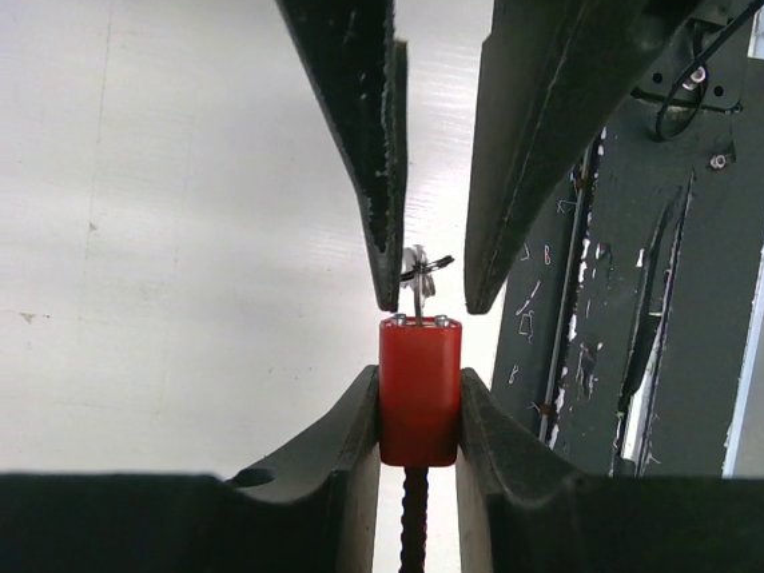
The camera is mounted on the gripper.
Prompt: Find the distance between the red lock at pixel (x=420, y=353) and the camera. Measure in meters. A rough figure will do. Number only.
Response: 0.11

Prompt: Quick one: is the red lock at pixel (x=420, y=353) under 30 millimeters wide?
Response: yes

